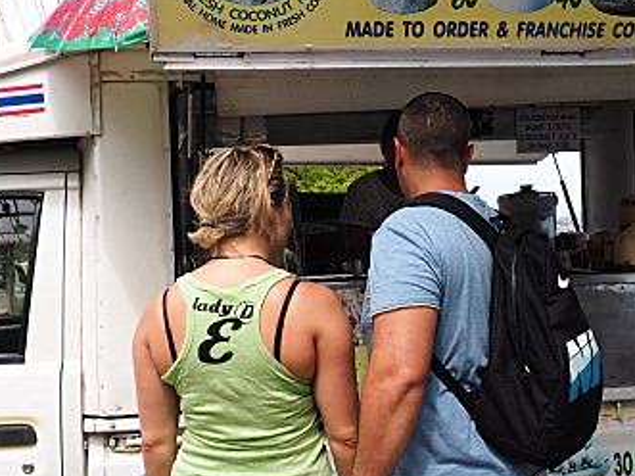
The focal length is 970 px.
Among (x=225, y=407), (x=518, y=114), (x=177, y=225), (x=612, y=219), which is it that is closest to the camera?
(x=225, y=407)

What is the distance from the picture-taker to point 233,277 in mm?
2264

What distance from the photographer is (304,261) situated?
3.80 m

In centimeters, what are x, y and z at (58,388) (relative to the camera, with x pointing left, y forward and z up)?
(82, 312, -48)

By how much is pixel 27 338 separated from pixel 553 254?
5.65 feet

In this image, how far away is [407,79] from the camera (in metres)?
3.25

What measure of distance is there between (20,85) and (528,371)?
6.23 ft

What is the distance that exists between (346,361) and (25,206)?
1.50 metres

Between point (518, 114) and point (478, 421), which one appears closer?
point (478, 421)

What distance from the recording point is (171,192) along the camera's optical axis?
10.6 feet

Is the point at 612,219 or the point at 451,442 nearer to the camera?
the point at 451,442

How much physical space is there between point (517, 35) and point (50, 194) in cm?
160

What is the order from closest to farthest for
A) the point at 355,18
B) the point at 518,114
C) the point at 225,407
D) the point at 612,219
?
the point at 225,407
the point at 355,18
the point at 518,114
the point at 612,219

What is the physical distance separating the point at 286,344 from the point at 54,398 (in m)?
1.22

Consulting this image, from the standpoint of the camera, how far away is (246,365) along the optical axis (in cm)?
219

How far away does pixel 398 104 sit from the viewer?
3367 mm

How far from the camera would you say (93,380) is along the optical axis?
3.12 m

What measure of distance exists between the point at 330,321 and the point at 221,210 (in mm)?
374

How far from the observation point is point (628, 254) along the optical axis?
3.66m

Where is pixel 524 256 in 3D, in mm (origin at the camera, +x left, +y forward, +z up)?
(-505, 2347, -44)

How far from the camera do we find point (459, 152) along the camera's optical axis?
243 cm

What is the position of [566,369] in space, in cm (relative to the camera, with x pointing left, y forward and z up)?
(-60, 231, -32)
